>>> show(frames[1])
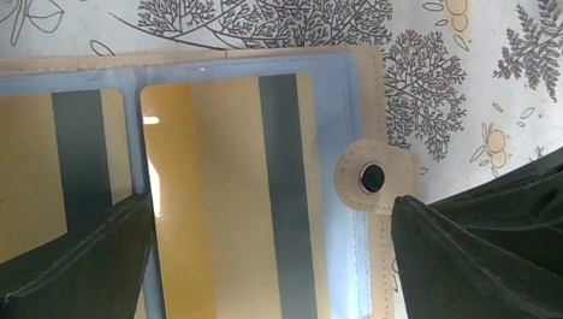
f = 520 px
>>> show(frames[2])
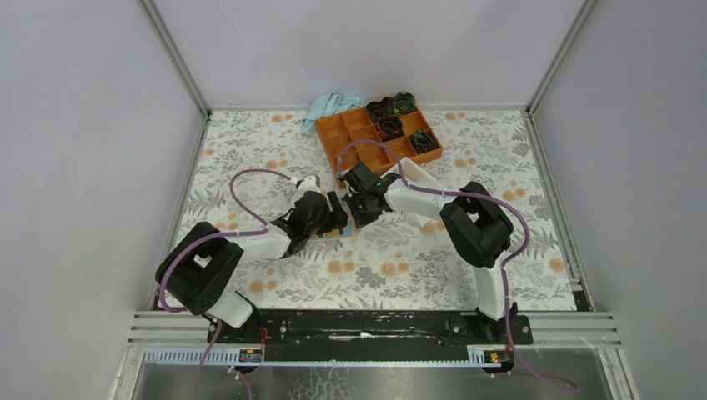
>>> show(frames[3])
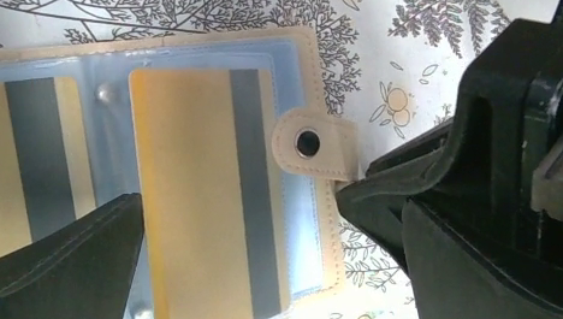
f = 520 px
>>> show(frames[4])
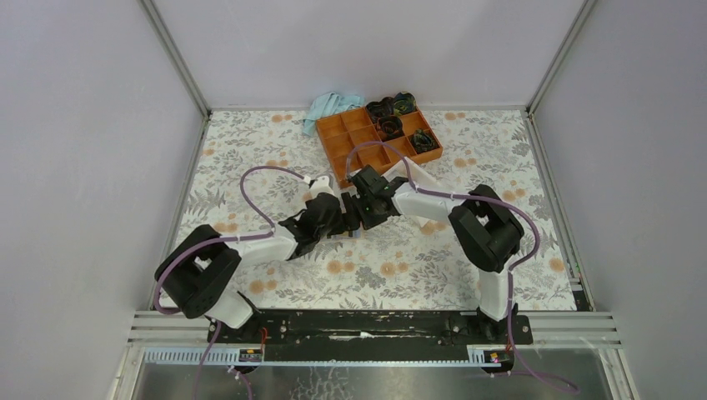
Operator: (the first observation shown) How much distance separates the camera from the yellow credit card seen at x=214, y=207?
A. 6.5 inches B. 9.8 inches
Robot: A.
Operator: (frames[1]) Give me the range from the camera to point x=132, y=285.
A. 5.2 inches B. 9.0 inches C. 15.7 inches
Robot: A.
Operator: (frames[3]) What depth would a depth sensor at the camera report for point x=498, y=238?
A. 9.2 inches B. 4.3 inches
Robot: B.
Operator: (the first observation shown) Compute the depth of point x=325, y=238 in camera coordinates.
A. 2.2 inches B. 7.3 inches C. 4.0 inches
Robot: B.
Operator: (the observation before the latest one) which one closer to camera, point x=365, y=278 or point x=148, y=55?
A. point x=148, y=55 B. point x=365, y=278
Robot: A.
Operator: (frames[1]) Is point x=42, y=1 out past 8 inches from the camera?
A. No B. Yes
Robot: A.
